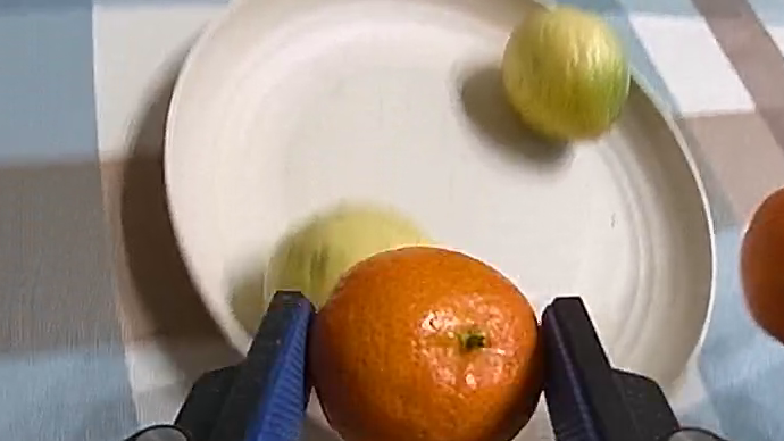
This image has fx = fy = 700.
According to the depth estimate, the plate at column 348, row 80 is 25.2 cm from the camera.
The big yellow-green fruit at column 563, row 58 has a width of 4.7 cm.
